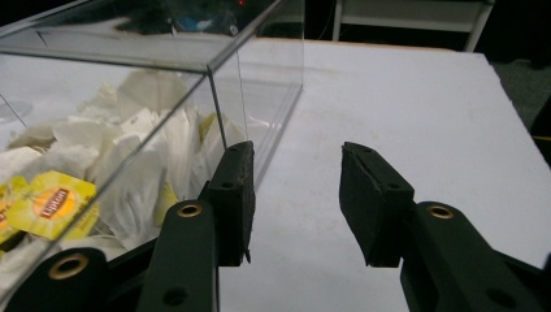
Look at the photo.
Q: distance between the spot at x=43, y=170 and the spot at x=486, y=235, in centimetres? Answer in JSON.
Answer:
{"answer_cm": 25.2}
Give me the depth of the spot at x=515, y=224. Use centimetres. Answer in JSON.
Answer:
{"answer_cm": 18.2}
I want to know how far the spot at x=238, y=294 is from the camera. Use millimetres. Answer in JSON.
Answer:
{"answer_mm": 158}
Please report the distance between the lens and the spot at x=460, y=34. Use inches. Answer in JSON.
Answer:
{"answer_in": 65.9}
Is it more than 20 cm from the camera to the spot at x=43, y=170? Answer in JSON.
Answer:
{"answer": false}
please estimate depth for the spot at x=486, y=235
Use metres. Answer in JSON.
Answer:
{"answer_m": 0.177}
